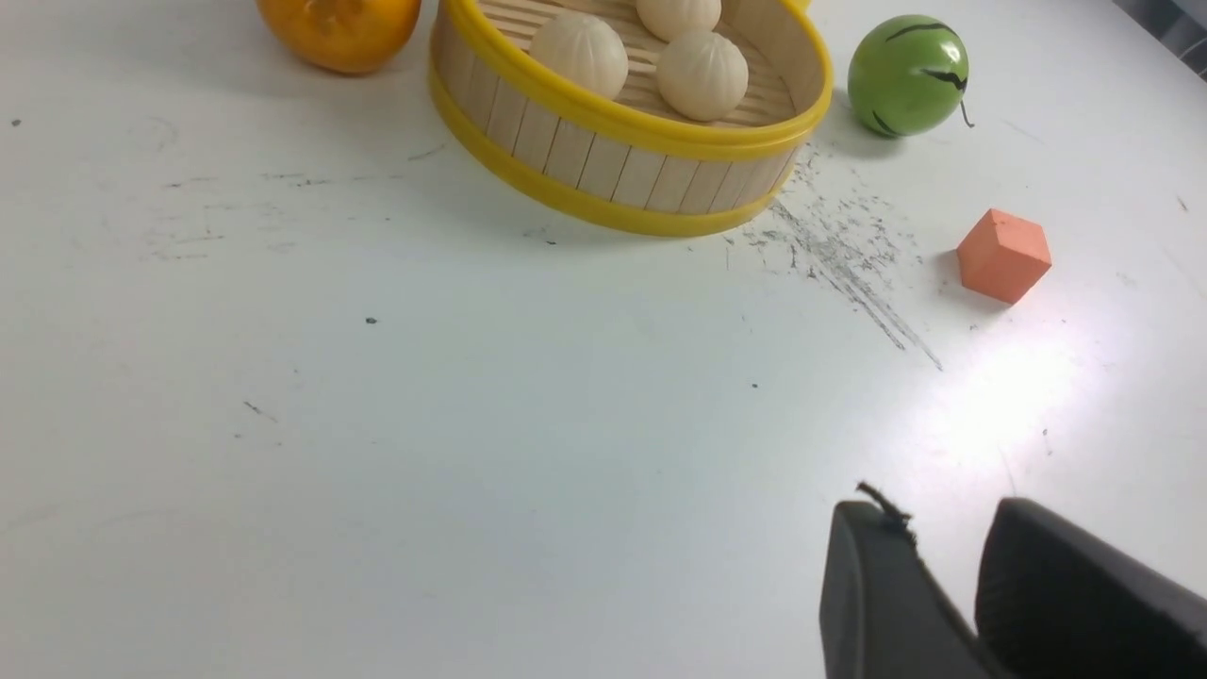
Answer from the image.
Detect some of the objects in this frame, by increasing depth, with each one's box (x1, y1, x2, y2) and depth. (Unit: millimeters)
yellow wooden basket: [429, 0, 833, 237]; 414 mm
white egg: [529, 12, 629, 100]; 436 mm
white egg: [656, 31, 749, 122]; 462 mm
orange cube: [956, 209, 1051, 304]; 487 mm

